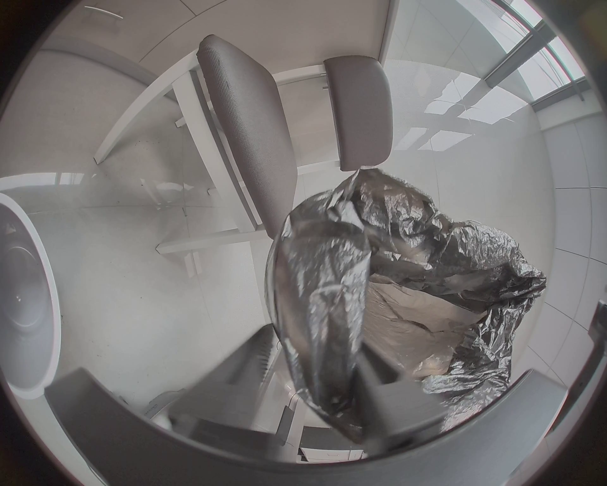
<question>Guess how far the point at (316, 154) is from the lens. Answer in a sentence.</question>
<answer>Relative to the camera, the point at (316, 154) sits at a depth of 87.4 cm.</answer>
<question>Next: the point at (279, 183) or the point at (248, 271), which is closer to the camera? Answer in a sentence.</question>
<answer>In the depth comparison of the point at (279, 183) and the point at (248, 271), the closer one is the point at (279, 183).</answer>
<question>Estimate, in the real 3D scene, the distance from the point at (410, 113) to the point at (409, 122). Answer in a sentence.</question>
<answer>The segment joining the point at (410, 113) and the point at (409, 122) has a length of 6.9 cm.</answer>
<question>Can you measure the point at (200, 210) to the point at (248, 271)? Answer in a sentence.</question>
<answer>The real-world distance between the point at (200, 210) and the point at (248, 271) is approximately 50.4 cm.</answer>
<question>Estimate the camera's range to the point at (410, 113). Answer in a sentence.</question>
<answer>Looking through the camera, the point at (410, 113) is about 69.2 cm away.</answer>
